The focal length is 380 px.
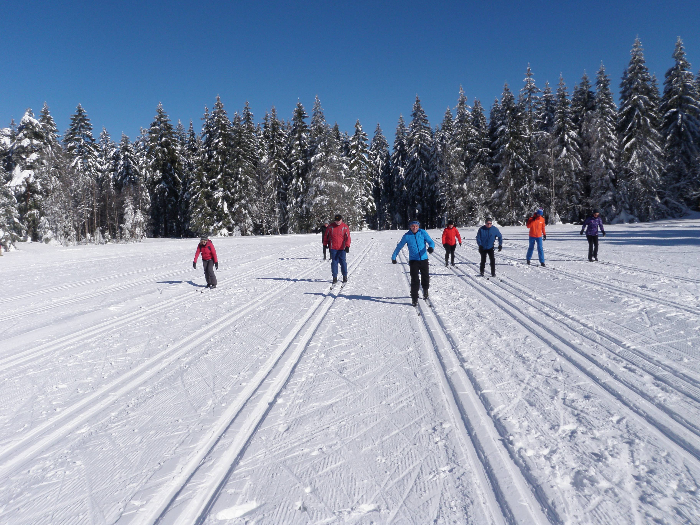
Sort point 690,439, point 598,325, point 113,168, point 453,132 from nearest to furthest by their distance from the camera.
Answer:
point 690,439 → point 598,325 → point 453,132 → point 113,168

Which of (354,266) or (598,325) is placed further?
(354,266)

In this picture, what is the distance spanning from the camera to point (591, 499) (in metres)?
2.46

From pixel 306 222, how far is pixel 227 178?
9.51 metres

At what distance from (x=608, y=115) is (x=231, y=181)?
38488 millimetres

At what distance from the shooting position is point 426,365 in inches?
182

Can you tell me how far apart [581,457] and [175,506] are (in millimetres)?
2896

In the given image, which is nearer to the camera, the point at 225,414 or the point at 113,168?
the point at 225,414

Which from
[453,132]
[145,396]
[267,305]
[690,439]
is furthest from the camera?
[453,132]

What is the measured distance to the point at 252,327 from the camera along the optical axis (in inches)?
261

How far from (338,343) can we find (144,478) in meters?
3.12

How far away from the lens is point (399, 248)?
7809 millimetres

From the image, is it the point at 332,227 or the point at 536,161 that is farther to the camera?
the point at 536,161

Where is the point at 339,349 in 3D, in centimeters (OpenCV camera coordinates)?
(-14, 121, 530)

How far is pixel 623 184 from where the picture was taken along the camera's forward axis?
33.8 meters

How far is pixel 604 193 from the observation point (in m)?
36.4

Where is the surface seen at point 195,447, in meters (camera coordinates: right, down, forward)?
(-1.26, 1.51, 3.12)

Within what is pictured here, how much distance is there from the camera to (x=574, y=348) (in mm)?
4941

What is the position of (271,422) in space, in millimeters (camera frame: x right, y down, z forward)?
(-701, 1441, 3443)

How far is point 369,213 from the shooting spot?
5100 centimetres

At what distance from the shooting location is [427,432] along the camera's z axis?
126 inches

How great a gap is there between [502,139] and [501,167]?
2803 millimetres

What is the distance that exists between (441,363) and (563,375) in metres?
1.31
